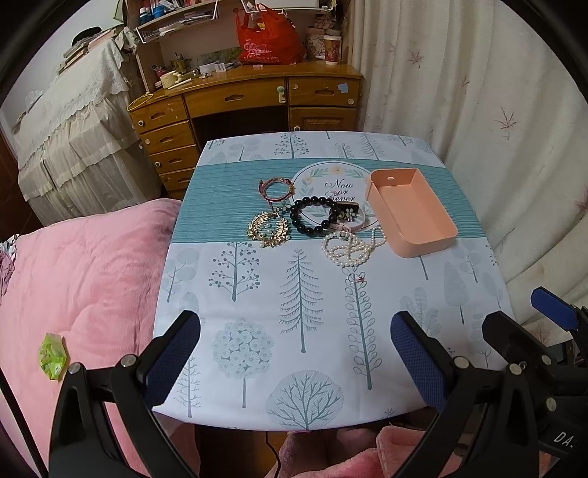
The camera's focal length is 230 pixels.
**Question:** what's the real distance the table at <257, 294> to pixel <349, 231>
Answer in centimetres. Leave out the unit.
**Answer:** 18.1

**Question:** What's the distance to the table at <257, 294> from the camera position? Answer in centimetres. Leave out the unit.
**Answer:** 33.1

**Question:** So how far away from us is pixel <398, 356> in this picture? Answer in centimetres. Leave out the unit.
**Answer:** 27.0

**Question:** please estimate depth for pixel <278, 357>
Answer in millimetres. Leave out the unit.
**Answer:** 282

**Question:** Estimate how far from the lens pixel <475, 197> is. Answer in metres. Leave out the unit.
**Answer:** 0.396

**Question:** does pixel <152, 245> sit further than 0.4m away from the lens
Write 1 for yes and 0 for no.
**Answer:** 1

